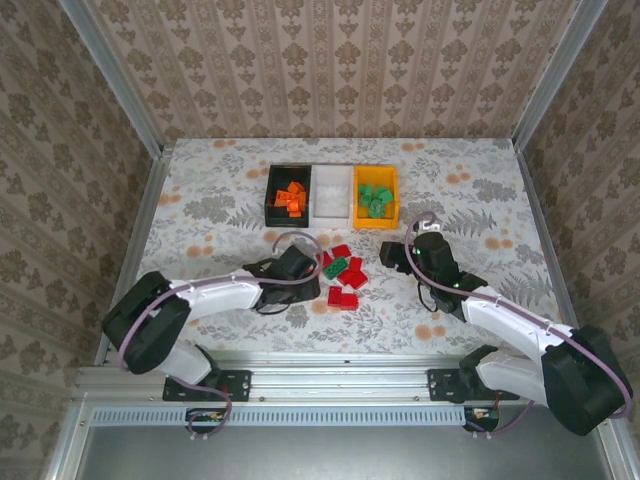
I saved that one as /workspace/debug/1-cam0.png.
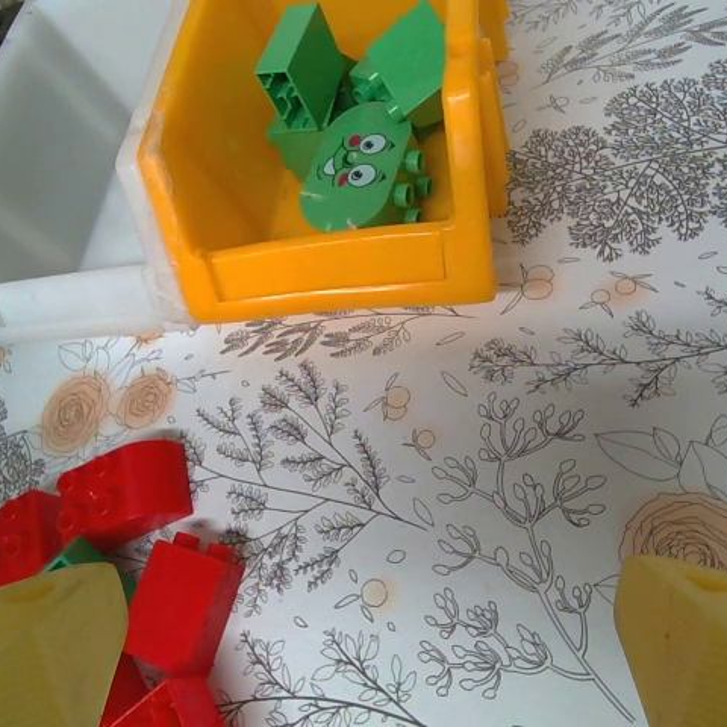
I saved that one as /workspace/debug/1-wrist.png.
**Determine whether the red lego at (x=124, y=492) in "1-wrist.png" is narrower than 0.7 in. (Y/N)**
N.

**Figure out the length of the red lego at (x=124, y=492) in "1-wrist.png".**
2.0 in.

